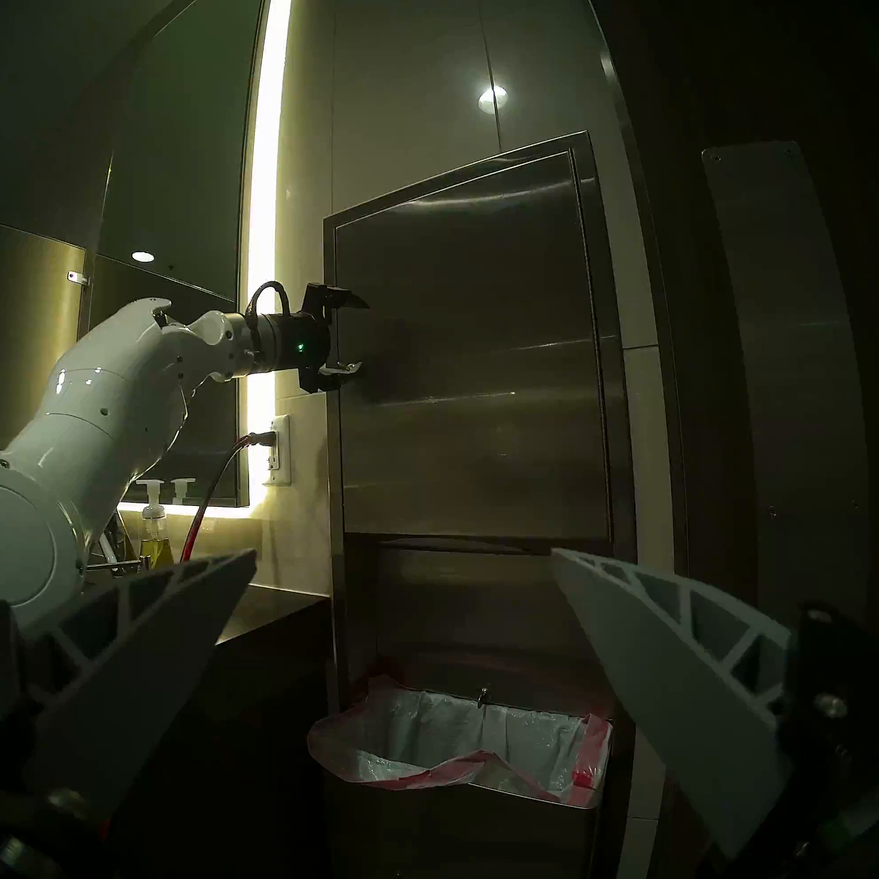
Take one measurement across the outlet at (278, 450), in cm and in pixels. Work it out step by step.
Actual size ≈ 11.7 cm
Edges: (278, 416), (278, 485)
Apparent size = 485 - 416 = 69 px
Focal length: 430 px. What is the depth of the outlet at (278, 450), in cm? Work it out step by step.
Depth = focal length · actual size / apparent size = 430 · 11.7 / 69 = 72.9 cm
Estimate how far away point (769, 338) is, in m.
0.233
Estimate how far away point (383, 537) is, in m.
0.650
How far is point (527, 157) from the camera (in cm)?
54.9
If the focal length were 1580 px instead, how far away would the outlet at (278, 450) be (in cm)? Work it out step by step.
Depth = focal length · actual size / apparent size = 1580 · 11.7 / 69 = 267.9 cm
